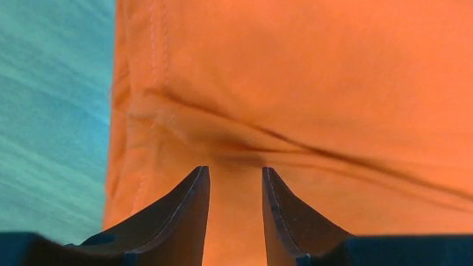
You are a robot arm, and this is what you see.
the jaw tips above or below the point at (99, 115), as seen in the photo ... below
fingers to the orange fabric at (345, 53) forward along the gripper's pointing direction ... 0.048 m
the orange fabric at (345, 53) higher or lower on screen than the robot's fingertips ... higher
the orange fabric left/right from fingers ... right by 0.051 m
